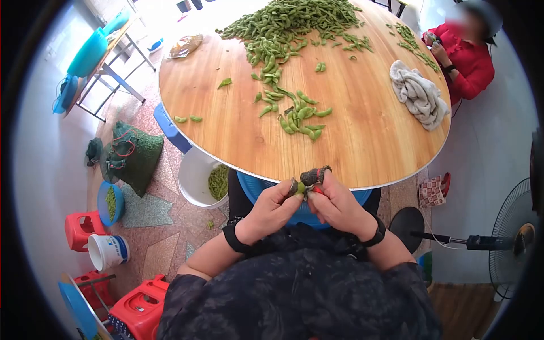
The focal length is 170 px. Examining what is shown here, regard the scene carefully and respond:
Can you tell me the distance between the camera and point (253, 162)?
344 mm

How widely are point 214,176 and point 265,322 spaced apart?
101.6cm

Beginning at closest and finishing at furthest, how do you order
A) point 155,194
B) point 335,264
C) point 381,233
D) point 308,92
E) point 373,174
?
point 335,264 → point 381,233 → point 373,174 → point 308,92 → point 155,194

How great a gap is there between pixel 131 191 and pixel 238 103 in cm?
146.6

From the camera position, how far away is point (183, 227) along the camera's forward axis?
1.05m

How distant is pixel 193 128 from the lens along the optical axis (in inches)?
14.31

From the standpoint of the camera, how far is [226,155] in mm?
350

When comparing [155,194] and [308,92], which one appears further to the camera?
[155,194]

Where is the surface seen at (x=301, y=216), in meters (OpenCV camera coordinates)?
(0.057, 0.113, 0.430)

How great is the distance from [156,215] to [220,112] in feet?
3.87

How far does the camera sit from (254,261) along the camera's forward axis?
0.778ft

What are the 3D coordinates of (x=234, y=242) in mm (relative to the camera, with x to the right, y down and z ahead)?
(-79, 125, 283)

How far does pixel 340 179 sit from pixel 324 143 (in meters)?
0.08

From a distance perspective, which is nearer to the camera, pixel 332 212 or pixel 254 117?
pixel 332 212

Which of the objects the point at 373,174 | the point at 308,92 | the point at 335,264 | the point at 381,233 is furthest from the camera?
the point at 308,92

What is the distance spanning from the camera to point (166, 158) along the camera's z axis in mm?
1153

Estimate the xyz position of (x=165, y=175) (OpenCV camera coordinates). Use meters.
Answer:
(-0.873, 0.031, 1.138)

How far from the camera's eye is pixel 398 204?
102.9 cm

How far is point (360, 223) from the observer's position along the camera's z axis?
25.0 cm

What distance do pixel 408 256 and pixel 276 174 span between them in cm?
34.3

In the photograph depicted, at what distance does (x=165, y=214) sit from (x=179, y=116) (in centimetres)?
103.7

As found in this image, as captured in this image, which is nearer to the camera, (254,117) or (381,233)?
(381,233)

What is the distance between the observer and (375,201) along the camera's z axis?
0.55 metres
